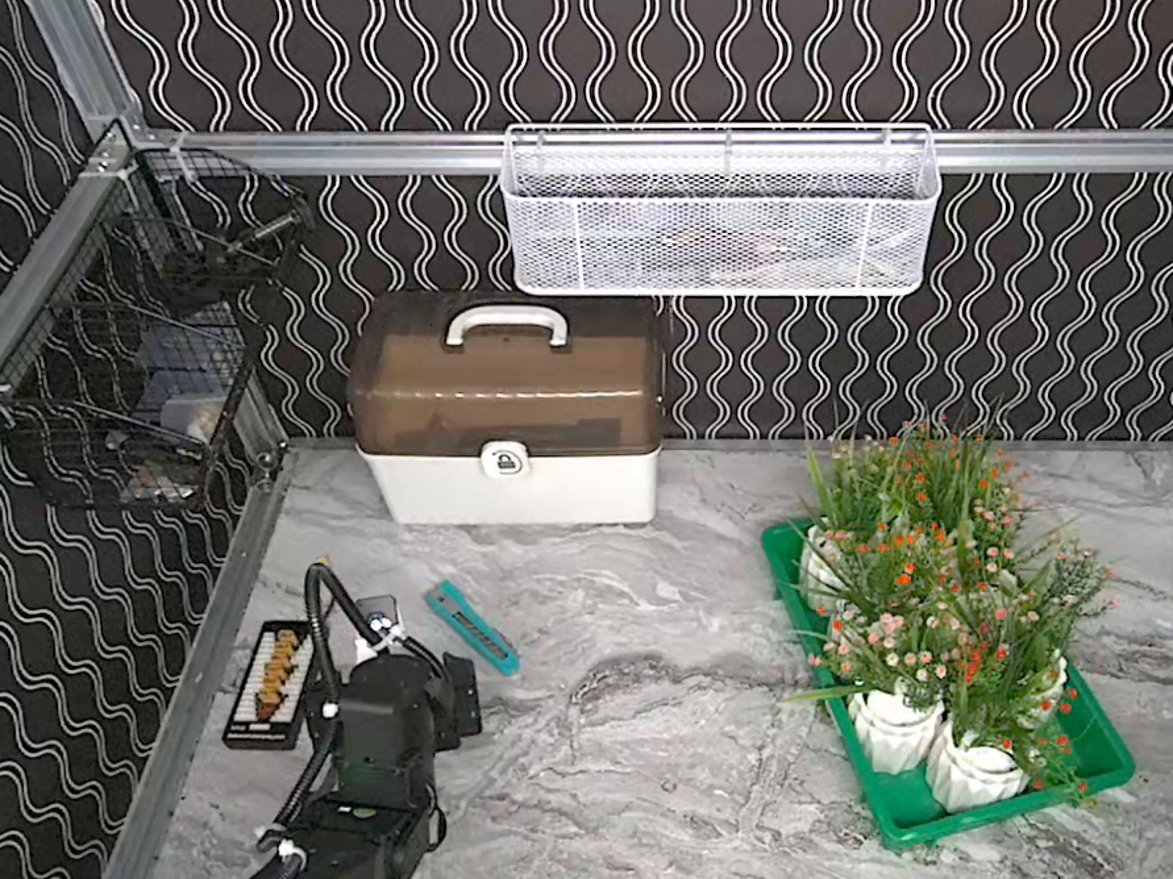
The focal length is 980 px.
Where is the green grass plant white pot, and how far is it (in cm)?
(860, 500), 100.5 cm
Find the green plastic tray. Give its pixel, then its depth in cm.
(1086, 750), 95.0 cm
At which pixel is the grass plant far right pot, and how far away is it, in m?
(998, 730), 0.885 m
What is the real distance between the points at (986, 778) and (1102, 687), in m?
0.236
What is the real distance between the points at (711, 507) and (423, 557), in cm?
33.8
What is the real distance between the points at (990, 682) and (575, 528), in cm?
50.4
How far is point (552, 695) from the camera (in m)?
1.004
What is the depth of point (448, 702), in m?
0.712
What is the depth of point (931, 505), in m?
1.007
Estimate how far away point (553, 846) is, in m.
0.906
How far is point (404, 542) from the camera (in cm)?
113.2
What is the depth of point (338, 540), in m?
1.144
